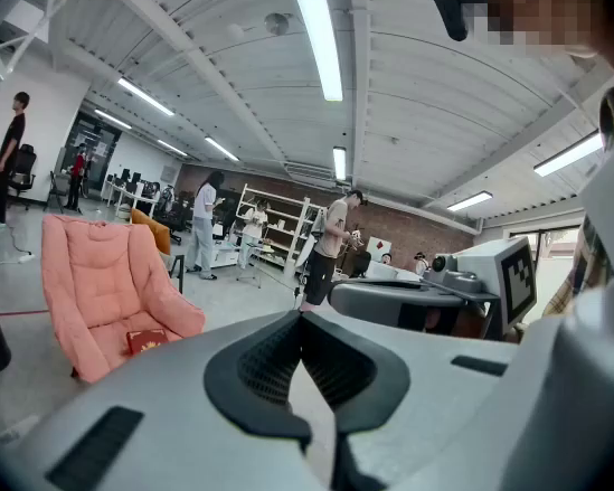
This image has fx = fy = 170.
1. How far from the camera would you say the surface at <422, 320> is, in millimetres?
109
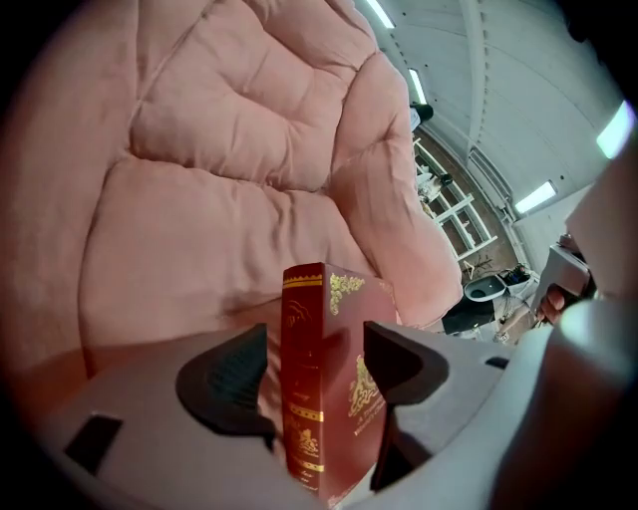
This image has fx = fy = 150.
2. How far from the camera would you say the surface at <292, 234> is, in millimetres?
233
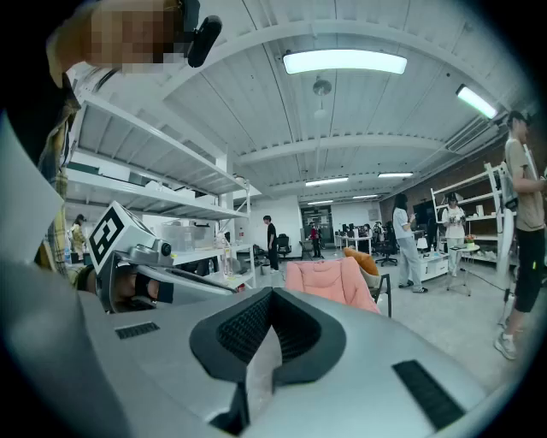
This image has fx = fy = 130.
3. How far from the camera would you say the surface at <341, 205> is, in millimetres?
4976
